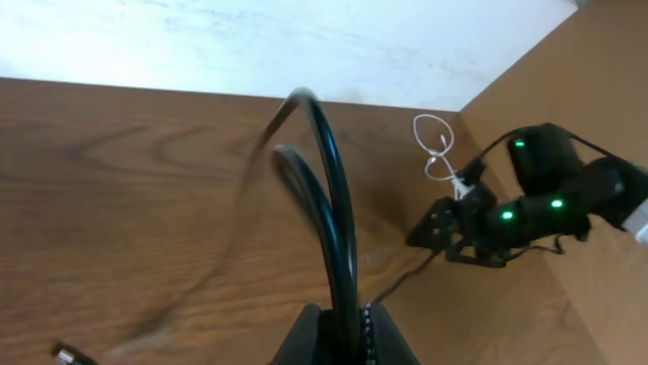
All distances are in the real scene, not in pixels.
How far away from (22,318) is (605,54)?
1.028 meters

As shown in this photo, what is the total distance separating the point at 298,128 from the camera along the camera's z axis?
27.24 inches

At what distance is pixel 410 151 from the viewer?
0.842 metres

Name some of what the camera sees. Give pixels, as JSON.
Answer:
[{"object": "black cable", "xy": [331, 184]}, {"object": "white cable", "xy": [437, 157]}]

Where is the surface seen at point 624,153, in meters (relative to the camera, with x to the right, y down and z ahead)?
(0.618, -0.061, 0.781)

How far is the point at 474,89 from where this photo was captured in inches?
38.54

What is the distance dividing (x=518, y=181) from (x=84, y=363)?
495 mm

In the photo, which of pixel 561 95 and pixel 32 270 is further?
pixel 561 95

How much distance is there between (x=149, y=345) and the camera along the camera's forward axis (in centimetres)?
40.4

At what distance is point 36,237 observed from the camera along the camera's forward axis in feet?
1.322

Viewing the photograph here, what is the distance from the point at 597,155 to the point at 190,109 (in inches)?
31.87

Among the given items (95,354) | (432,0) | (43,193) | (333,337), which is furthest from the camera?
(432,0)

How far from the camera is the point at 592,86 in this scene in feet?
2.673

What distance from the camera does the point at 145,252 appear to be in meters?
0.450

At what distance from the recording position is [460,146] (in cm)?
97.6

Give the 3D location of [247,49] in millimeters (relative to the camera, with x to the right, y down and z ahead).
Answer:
(-108, -189, 574)

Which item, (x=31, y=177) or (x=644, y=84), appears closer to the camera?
(x=31, y=177)

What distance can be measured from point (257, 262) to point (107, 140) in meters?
0.235
